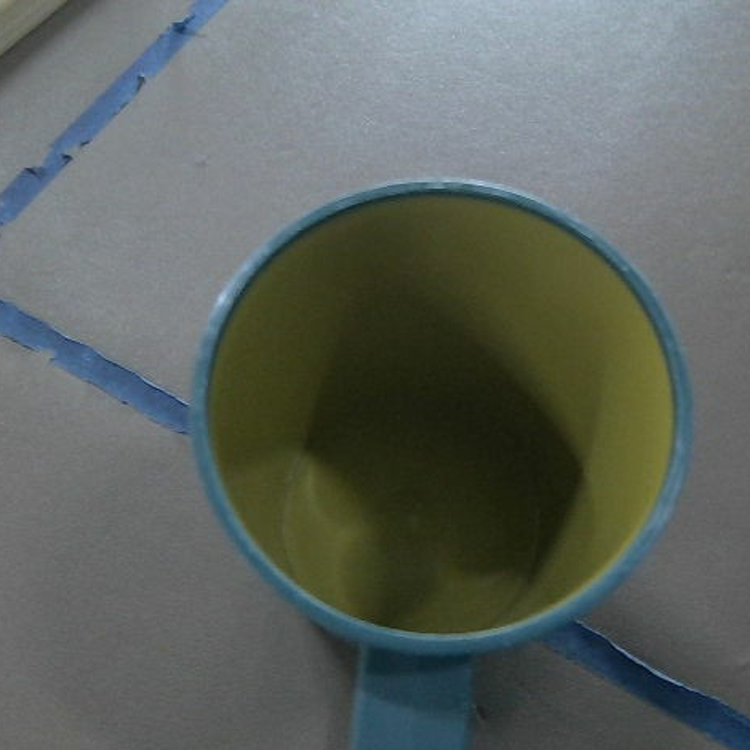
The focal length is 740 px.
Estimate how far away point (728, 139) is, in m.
0.280
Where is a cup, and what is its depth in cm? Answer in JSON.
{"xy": [440, 414], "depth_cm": 21.2}
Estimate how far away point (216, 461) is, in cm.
11.7
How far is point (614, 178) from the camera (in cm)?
26.7
